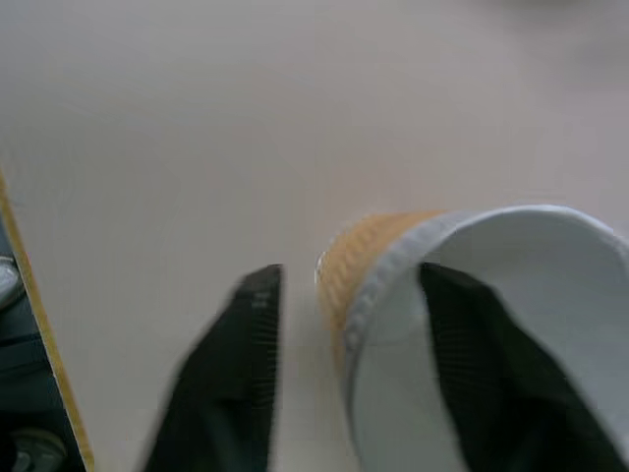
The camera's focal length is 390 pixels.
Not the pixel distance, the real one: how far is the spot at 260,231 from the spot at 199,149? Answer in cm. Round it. 4 centimeters
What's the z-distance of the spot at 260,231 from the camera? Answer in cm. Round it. 16 centimeters
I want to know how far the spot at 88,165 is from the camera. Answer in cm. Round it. 14 centimeters
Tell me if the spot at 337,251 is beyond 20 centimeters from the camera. Nope
